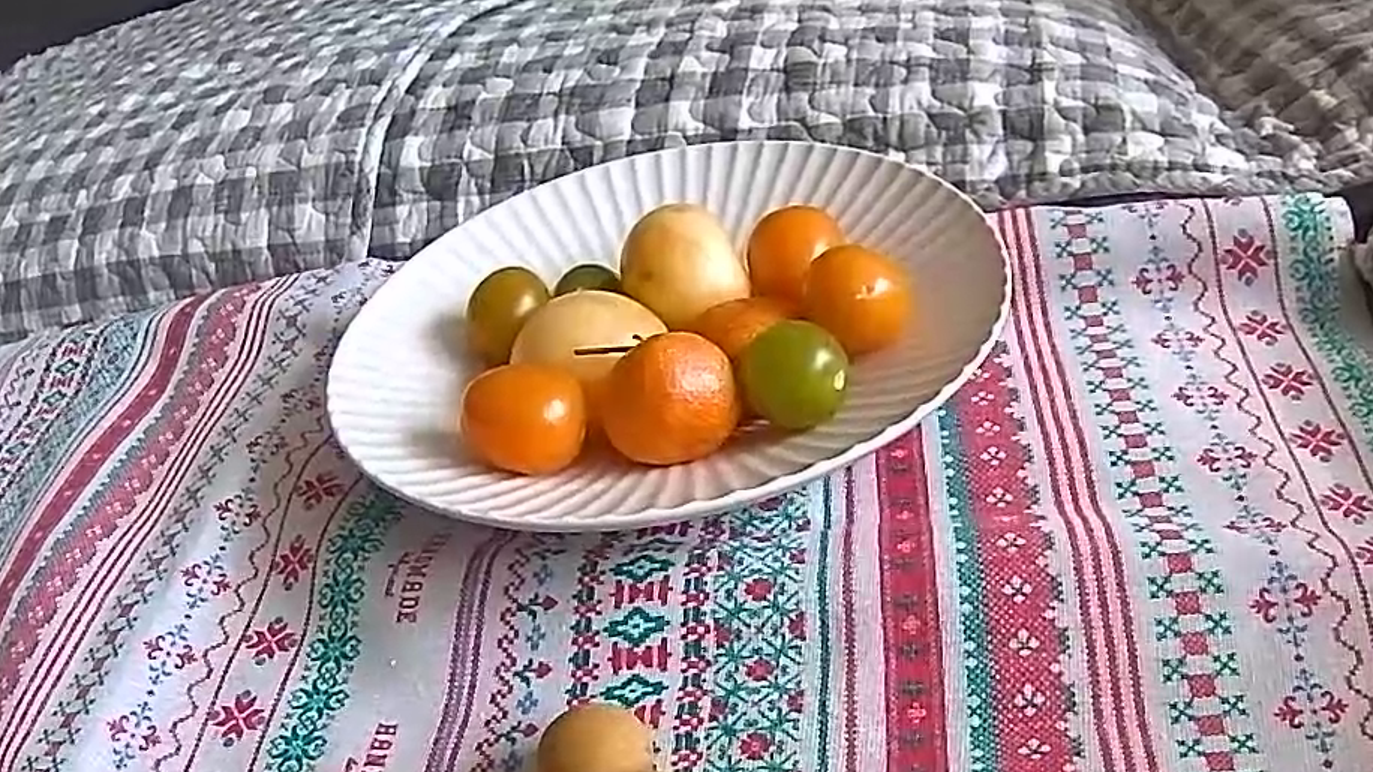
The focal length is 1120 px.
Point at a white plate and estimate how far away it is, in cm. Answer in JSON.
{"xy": [400, 366], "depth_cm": 34.3}
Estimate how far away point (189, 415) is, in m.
0.397
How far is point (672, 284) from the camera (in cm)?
33.2
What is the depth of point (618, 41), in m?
0.469
